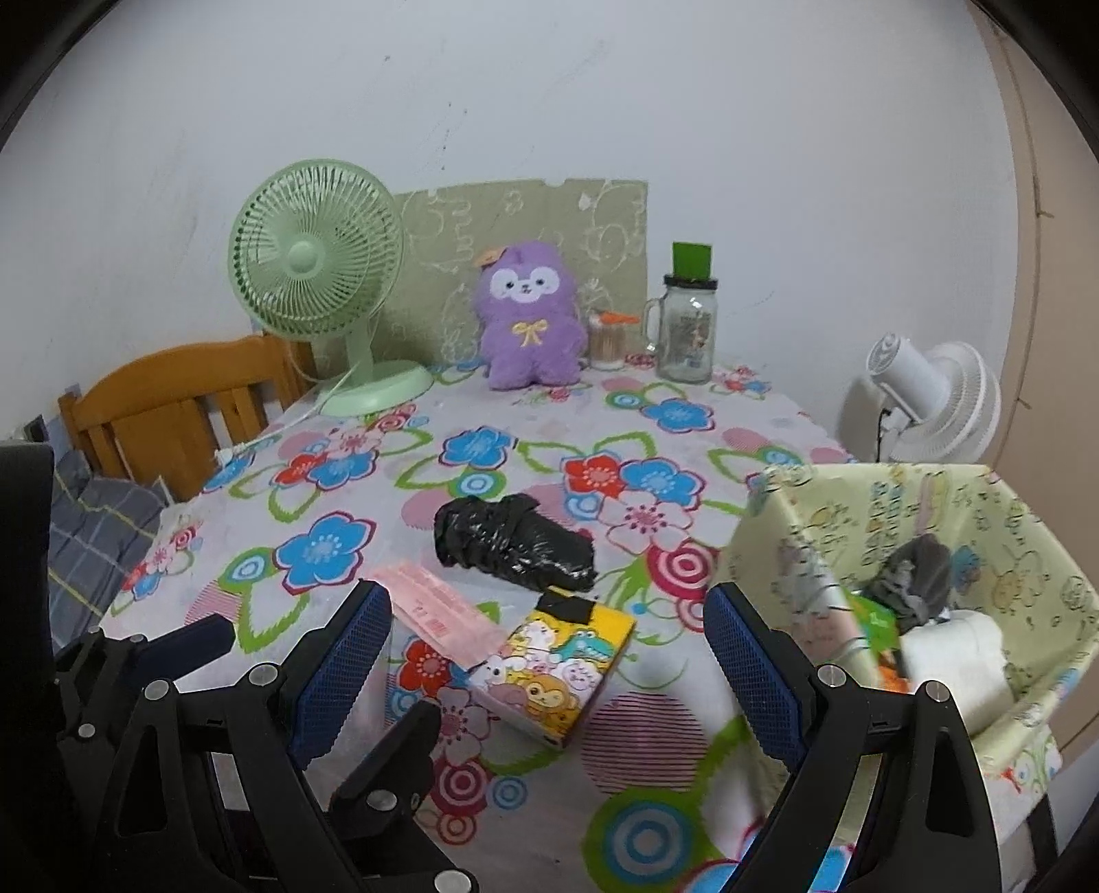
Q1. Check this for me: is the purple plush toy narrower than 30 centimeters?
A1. Yes

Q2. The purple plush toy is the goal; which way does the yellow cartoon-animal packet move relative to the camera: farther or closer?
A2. Farther

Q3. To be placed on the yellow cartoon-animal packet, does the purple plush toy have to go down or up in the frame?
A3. Down

